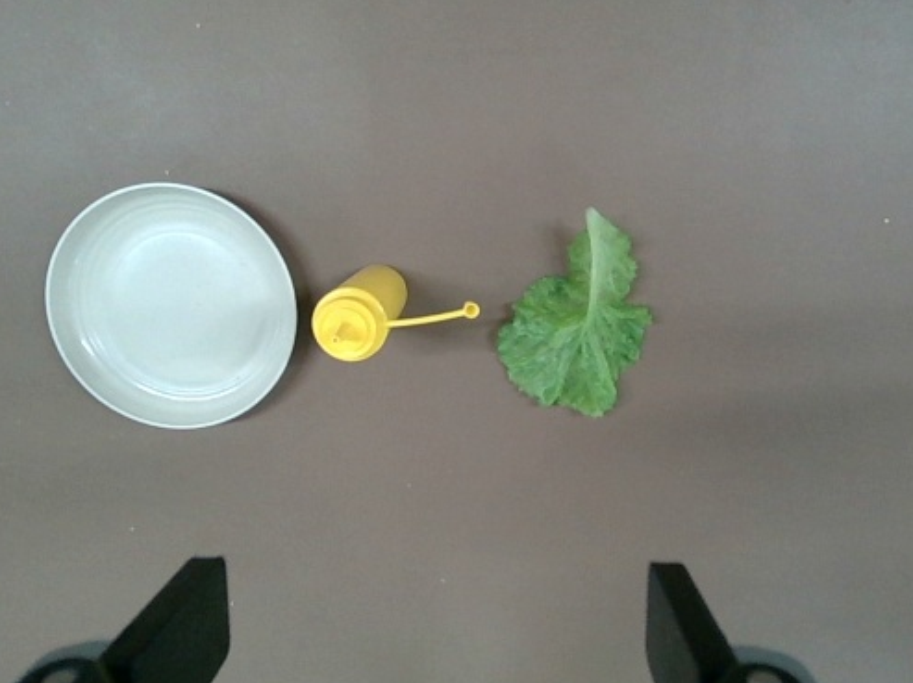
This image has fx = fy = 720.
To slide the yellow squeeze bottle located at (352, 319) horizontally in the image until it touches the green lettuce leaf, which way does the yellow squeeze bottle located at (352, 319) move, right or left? right
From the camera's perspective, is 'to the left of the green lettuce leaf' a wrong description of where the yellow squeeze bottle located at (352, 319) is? no
